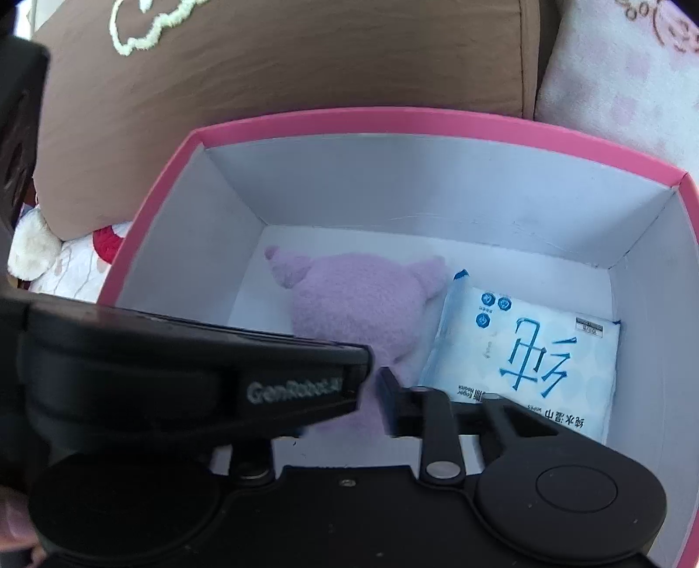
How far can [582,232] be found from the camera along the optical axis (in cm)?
15.5

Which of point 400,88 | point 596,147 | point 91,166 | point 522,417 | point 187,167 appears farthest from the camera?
point 91,166

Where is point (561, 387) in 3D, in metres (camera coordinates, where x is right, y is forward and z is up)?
(0.120, 0.148, -0.047)

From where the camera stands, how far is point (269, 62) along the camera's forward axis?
0.424 feet

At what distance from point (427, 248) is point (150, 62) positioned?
0.23 m

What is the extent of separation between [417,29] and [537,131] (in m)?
0.07

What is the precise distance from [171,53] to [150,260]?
129mm

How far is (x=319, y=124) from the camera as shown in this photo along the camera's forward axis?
14.5 cm

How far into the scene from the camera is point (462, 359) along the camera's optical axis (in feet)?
0.54

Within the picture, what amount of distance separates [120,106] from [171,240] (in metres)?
0.14

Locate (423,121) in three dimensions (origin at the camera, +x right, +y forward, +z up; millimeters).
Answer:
(35, 128, 82)

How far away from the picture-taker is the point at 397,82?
0.423 feet

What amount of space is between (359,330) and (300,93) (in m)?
0.13

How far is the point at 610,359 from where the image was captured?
14.4cm

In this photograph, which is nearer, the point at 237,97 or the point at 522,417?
the point at 522,417

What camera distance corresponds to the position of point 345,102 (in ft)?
0.47

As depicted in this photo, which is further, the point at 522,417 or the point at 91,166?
the point at 91,166

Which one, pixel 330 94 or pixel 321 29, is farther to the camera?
pixel 330 94

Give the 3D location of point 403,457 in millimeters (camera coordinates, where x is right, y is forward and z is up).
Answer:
(33, 172, -90)

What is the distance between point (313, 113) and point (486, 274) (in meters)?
0.14

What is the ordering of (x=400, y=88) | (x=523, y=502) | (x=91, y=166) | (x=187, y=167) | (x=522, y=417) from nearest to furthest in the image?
1. (x=523, y=502)
2. (x=522, y=417)
3. (x=400, y=88)
4. (x=187, y=167)
5. (x=91, y=166)

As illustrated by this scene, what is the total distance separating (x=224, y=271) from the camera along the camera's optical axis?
223 mm

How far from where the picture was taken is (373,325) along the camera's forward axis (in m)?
0.16
